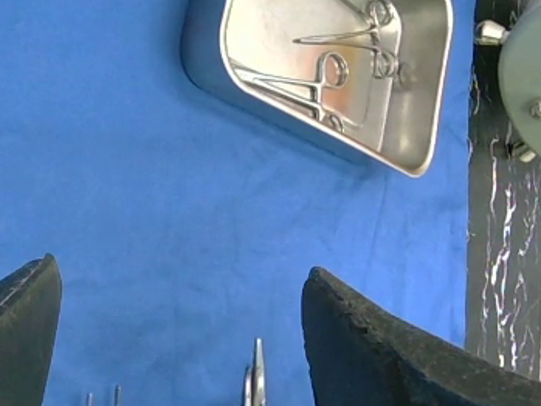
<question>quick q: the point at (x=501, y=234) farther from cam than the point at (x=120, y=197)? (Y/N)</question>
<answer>Y.</answer>
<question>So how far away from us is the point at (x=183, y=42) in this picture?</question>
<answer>About 36.1 centimetres.</answer>
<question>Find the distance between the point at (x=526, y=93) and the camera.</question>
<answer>About 64.0 centimetres.</answer>
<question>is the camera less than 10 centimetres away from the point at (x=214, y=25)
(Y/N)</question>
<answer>N.</answer>
